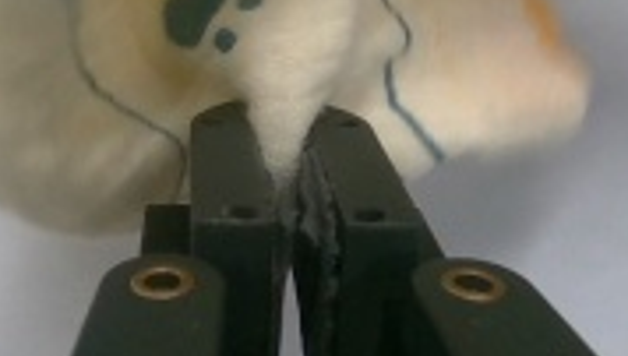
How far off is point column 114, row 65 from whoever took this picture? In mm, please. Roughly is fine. 103 mm
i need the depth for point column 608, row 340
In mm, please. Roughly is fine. 145 mm
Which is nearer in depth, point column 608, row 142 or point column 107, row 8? point column 107, row 8
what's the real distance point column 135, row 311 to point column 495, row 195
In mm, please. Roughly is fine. 98 mm
